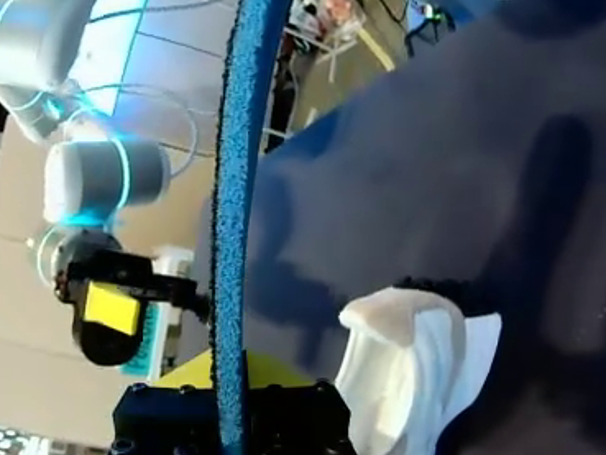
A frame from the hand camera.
Farther one, the insole at (238, 143) or the shoe at (416, 391)?
1. the shoe
2. the insole
1
For this image, determine the depth of pixel (87, 367).
1. 0.792 metres
2. 1.237 metres
3. 1.932 metres
3
Report the depth value at pixel (18, 294).
1. 1.665 metres
2. 3.043 metres
1
Tell me which of pixel (335, 178) and pixel (399, 330) is more distant from the lens.
1. pixel (335, 178)
2. pixel (399, 330)
1
